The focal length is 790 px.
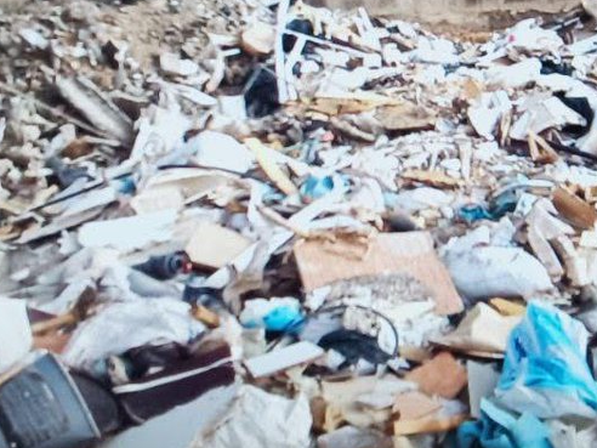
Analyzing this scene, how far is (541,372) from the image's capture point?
8.71 ft

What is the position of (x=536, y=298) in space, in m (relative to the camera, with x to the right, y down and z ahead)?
(1.00, 0.30, 3.31)

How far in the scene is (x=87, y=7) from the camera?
5.64m

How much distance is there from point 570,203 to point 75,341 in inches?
92.9

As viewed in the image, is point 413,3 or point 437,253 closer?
point 437,253

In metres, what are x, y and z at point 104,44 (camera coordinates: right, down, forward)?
(-1.31, -1.23, 5.38)

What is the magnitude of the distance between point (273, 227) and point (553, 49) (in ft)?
10.1

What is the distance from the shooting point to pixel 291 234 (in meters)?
3.67

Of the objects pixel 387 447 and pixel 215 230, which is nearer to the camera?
pixel 387 447

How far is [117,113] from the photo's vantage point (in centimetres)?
506

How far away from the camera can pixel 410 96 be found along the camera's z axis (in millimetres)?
5107

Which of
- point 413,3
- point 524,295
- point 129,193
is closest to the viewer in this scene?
point 524,295

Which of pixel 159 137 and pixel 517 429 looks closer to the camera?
pixel 517 429

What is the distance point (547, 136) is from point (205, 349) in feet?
8.76

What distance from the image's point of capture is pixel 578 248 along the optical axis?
3607mm

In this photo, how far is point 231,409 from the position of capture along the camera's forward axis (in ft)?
8.66

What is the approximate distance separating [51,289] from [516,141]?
2.70 meters

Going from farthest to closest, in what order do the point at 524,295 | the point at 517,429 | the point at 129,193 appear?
the point at 129,193 → the point at 524,295 → the point at 517,429

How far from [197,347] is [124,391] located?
298 mm

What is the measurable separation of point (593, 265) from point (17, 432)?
2.40 m

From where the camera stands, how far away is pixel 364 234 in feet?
11.8

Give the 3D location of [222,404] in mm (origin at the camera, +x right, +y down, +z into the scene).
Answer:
(-236, 570, 2693)

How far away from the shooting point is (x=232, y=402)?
2685 mm
